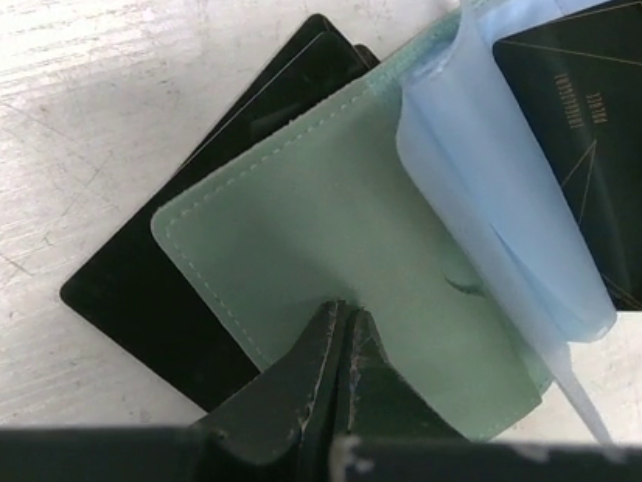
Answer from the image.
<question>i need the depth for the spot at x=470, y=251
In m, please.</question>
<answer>around 0.153 m</answer>
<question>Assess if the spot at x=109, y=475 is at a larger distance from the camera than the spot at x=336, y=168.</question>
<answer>no</answer>
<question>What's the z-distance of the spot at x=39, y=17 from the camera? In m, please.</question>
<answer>around 0.126 m</answer>
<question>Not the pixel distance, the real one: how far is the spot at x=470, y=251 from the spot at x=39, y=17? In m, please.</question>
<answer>around 0.108 m</answer>
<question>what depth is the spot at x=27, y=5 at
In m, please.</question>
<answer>around 0.124 m</answer>
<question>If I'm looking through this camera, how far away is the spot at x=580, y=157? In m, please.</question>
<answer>around 0.150 m</answer>
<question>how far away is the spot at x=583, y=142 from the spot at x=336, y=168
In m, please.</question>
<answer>around 0.062 m</answer>
